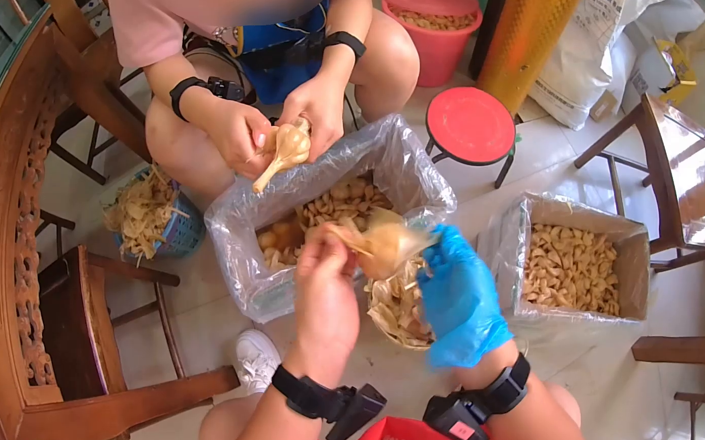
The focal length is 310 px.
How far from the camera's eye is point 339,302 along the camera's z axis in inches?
11.34

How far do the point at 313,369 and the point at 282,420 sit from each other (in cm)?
5.9

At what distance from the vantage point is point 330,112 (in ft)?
1.176

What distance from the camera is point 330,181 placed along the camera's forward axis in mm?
631

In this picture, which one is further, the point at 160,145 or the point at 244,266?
the point at 244,266

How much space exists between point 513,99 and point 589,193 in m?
0.442

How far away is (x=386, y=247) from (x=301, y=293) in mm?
97

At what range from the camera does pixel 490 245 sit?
0.656 m

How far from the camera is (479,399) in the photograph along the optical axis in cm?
22.1

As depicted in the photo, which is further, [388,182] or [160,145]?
[388,182]

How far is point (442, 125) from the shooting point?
68.4 centimetres

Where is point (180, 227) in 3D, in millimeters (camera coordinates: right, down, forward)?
(-459, 18, 742)

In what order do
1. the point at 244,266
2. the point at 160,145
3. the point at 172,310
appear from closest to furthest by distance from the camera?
1. the point at 160,145
2. the point at 244,266
3. the point at 172,310

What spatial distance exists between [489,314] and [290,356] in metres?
0.182

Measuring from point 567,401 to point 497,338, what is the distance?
213 mm

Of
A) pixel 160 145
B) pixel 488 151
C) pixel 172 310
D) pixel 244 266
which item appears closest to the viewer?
pixel 160 145

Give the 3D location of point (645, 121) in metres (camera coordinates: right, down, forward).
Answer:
(0.723, -0.260, 0.489)

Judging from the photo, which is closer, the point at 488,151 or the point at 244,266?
the point at 244,266

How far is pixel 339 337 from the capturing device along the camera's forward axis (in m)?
0.270

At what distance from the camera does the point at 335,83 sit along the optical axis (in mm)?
364

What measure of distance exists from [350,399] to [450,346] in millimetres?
110

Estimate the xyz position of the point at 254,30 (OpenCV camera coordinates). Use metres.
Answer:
(-0.178, -0.332, 0.454)

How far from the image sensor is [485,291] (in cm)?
25.4
